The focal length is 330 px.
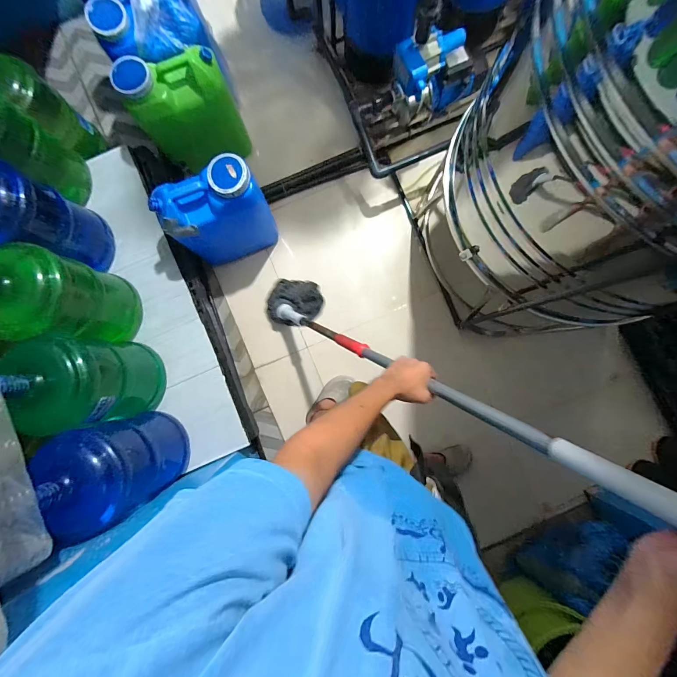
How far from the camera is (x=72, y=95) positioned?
131.8 centimetres

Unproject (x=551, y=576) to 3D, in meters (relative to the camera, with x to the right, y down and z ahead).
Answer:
(0.773, 0.863, 1.181)

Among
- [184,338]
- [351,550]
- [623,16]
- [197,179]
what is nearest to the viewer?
[351,550]

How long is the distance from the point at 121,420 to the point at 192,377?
0.843 ft

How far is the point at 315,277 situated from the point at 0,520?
1075mm

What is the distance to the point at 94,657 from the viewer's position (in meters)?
0.117

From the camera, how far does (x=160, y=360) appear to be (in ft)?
3.709

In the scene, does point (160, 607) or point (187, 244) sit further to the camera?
point (187, 244)

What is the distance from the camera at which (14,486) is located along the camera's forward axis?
63.3 centimetres

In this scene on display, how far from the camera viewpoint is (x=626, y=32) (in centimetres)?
44.6

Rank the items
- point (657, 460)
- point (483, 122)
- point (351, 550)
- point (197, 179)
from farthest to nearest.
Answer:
1. point (657, 460)
2. point (197, 179)
3. point (483, 122)
4. point (351, 550)

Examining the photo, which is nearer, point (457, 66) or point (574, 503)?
point (457, 66)

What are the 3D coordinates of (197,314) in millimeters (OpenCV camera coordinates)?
(-501, -87, 1160)

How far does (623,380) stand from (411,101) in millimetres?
1362

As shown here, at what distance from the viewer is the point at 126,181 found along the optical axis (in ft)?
3.719

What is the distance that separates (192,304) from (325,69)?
1.222m

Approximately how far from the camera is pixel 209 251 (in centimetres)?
123.5

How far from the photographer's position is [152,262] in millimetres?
1174

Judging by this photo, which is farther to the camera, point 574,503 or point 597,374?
point 597,374

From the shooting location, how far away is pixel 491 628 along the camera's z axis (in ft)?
0.889

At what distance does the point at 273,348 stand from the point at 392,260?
618mm

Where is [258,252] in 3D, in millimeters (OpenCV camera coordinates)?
(-329, -356, 1349)

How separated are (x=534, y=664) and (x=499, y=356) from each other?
1315mm
